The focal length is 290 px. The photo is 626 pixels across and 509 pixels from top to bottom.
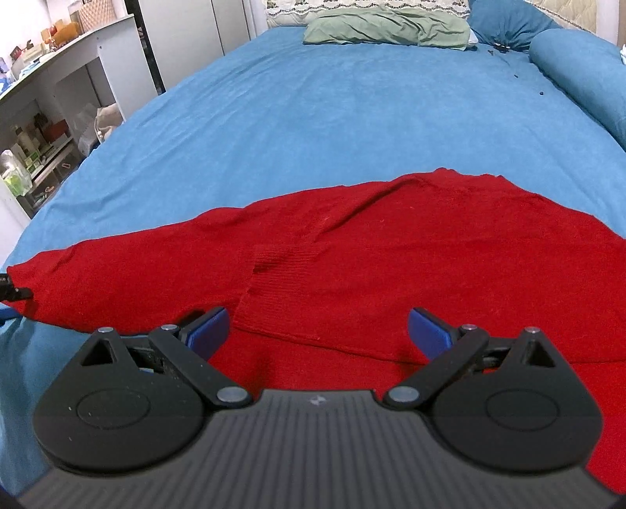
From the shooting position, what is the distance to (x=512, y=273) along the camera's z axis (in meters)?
0.236

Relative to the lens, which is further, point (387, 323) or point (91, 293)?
point (91, 293)

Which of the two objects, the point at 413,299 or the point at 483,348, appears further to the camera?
the point at 413,299

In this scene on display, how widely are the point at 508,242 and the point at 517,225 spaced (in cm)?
3.4

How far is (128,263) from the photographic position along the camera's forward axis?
0.963ft

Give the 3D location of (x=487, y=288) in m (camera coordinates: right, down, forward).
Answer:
(0.154, 0.037, 0.231)

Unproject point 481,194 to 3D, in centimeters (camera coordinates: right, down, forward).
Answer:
(20.2, -6.6, 31.5)

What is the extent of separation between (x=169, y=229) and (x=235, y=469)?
0.342 metres

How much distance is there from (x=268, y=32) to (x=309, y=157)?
1.287 meters

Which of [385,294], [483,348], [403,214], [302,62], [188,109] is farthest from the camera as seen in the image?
[302,62]

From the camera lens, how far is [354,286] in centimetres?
25.0

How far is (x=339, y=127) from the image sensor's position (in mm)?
457

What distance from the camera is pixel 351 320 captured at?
22.8 cm

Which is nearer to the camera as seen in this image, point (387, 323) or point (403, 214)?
point (387, 323)

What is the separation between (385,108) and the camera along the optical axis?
499mm

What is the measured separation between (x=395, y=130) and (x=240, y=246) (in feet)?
1.034

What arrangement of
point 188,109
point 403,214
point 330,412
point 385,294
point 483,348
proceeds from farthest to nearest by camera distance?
point 188,109, point 403,214, point 385,294, point 483,348, point 330,412

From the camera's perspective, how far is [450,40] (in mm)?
816

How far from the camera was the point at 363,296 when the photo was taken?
0.242 metres

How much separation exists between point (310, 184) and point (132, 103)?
2.756 ft

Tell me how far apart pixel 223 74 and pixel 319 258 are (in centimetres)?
78.3

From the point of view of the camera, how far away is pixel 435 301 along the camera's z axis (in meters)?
0.231

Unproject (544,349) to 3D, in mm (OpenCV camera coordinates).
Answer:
(70, 31, 65)
